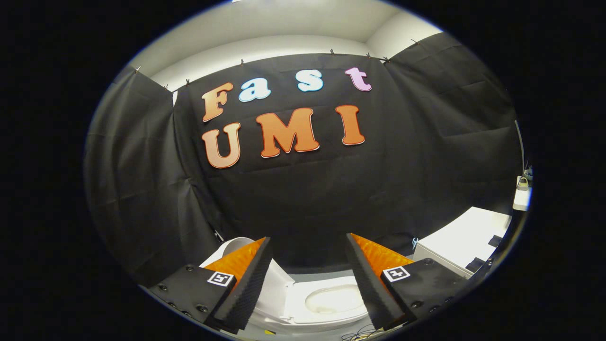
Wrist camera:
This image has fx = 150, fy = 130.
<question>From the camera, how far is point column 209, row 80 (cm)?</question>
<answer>91.8 cm</answer>
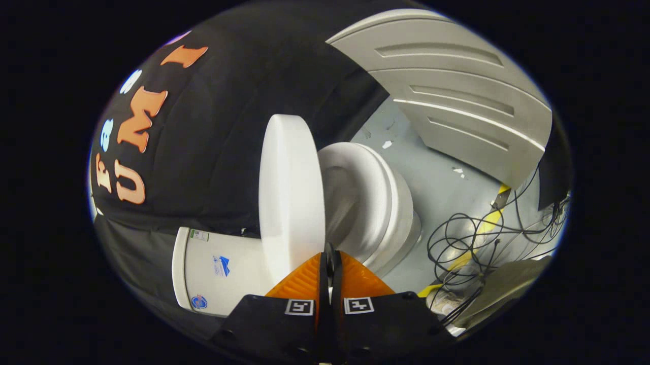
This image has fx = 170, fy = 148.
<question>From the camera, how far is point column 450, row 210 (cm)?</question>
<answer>46.6 cm</answer>
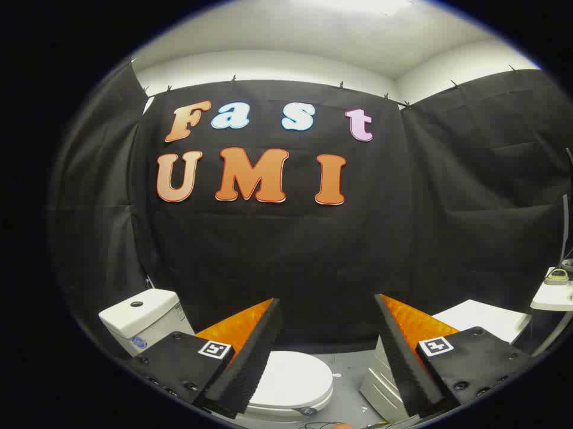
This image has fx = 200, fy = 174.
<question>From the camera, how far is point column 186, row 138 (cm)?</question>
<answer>103.9 cm</answer>
